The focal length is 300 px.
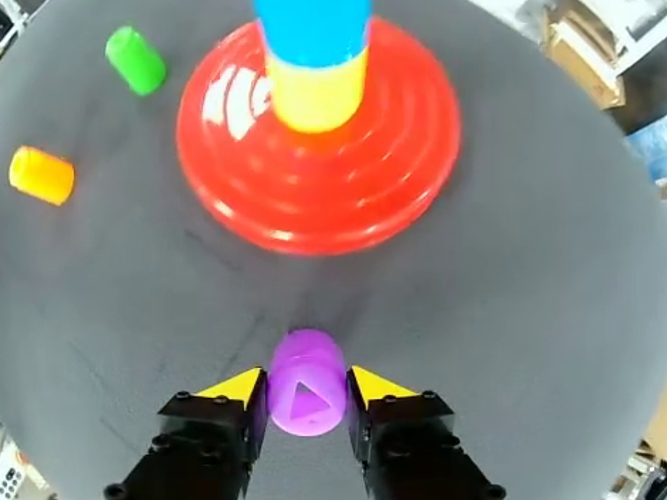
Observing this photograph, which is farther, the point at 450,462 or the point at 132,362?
the point at 132,362

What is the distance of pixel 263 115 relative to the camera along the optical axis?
0.493 feet

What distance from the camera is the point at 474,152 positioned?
17.7 centimetres

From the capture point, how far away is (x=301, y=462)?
0.157 meters

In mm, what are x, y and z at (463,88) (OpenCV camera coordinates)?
(95, -118, 181)

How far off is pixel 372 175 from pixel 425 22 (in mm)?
165

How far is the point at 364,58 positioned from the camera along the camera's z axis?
0.120 meters

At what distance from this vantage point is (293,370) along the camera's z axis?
0.105 metres

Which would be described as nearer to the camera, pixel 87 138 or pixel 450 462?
pixel 450 462

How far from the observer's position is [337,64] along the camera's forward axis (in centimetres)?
10.9

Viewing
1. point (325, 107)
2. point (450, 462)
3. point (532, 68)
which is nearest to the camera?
point (450, 462)

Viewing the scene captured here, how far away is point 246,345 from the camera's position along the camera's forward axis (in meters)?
0.163

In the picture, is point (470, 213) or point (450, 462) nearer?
point (450, 462)

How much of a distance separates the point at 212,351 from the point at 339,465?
0.110 meters

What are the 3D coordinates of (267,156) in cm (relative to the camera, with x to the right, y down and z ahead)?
(-3.4, -4.9, 14.8)

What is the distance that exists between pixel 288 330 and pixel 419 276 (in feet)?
0.266

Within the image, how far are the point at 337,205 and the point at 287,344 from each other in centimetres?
7.1

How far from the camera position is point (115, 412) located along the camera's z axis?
154 mm

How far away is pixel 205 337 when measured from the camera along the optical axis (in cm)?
16.2

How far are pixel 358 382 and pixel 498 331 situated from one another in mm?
119

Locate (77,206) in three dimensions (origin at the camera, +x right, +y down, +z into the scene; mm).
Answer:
(-194, -36, 166)

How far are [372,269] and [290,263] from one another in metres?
0.046

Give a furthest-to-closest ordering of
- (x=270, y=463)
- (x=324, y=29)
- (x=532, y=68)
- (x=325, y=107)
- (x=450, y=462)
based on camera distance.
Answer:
(x=532, y=68) → (x=270, y=463) → (x=325, y=107) → (x=324, y=29) → (x=450, y=462)
